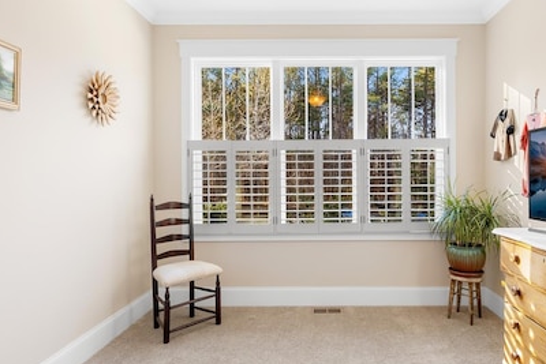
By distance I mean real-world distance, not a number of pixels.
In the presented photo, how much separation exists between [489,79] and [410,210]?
1.43m

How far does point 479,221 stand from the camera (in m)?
2.85

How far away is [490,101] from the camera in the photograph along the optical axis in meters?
3.19

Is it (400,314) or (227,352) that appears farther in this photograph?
(400,314)

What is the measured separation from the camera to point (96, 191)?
2878 millimetres

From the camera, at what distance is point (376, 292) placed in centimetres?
344

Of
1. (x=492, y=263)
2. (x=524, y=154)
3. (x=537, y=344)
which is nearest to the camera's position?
(x=537, y=344)

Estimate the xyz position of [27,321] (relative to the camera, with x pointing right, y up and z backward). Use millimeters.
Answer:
(-1327, -769, -2259)

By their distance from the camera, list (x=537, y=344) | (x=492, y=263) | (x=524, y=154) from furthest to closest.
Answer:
(x=492, y=263)
(x=524, y=154)
(x=537, y=344)

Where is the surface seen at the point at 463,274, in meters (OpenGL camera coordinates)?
(1.58, -0.77, -2.88)

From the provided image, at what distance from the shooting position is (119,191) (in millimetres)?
3172

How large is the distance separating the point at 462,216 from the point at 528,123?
2.90ft

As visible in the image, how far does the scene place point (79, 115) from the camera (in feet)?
8.92

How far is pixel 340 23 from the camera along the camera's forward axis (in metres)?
3.46

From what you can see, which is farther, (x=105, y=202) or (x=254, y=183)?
(x=254, y=183)

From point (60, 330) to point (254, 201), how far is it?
1.74m

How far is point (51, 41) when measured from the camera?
2.46m

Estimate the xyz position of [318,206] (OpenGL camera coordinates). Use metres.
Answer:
(0.45, -0.24, -3.51)

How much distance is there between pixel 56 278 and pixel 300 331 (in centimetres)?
172

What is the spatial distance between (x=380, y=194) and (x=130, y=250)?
225cm

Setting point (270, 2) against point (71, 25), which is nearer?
point (71, 25)

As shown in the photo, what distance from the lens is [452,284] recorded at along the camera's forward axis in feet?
9.78

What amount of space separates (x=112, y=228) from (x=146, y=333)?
88cm
